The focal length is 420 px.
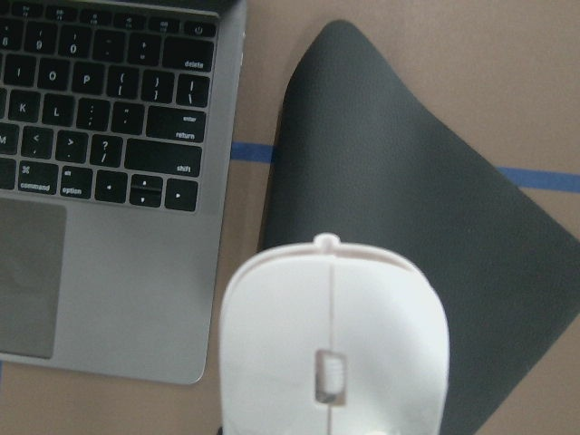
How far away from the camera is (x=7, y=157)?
23.4 centimetres

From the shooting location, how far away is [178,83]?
0.229 metres

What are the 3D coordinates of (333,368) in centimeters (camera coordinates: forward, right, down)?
(11.5, 1.2, 4.1)

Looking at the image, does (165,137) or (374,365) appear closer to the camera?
(374,365)

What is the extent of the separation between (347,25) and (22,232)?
8.43 inches

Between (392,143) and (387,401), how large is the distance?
14.9 cm

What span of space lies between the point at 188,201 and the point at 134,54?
8.5cm

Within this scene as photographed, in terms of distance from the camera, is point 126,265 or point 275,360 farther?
point 126,265

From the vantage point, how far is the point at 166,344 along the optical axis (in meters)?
0.237

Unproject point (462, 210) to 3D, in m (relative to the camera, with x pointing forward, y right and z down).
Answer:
(0.234, 0.096, -0.005)

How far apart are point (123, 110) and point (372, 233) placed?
0.503 feet

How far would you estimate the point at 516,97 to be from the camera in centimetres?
23.2

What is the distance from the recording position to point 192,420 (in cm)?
24.3

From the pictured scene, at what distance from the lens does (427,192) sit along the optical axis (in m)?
0.234

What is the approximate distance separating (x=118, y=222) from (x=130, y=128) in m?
0.052

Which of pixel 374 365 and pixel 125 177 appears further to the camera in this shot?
pixel 125 177

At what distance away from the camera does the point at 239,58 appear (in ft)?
0.752

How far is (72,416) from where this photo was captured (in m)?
0.244

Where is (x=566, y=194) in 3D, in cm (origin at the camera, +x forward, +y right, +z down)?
(23.4, 15.4, -1.4)

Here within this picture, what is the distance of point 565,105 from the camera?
0.759 ft

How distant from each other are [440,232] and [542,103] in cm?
9.0
